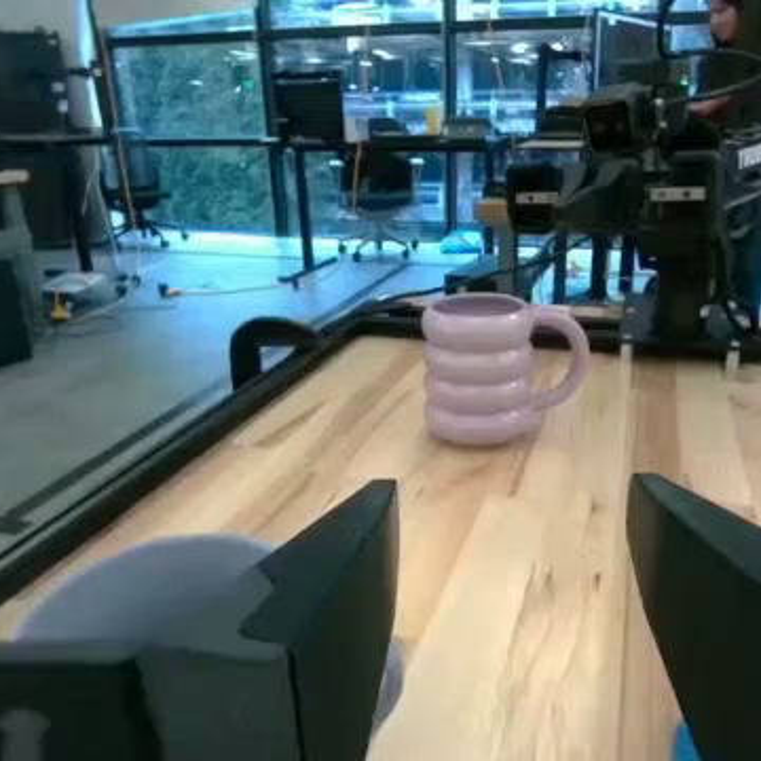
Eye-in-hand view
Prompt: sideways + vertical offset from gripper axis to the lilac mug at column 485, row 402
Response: right 17 millimeters; down 134 millimeters

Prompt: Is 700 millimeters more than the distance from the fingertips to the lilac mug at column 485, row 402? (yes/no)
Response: yes

